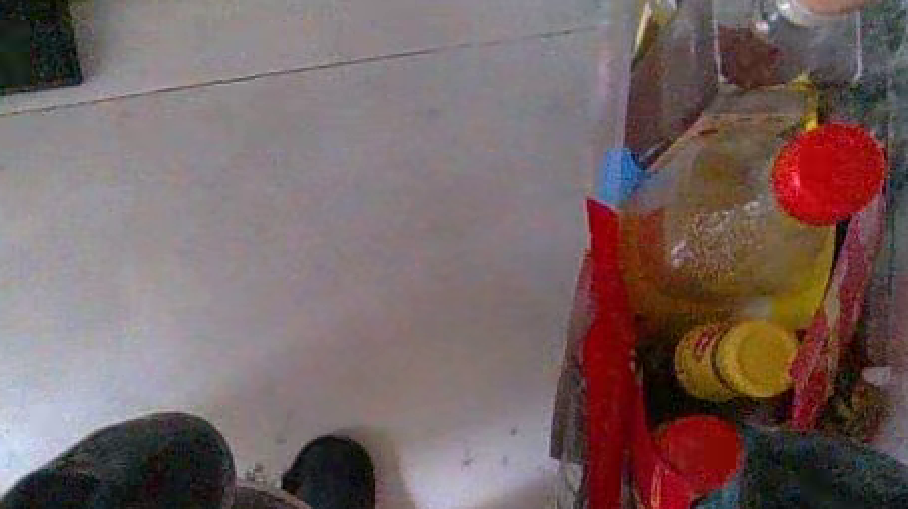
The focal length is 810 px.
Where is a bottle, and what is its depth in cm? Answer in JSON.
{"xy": [724, 361], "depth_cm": 27.6}
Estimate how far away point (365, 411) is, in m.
0.65
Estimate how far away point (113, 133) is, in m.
0.65
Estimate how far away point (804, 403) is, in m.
0.28
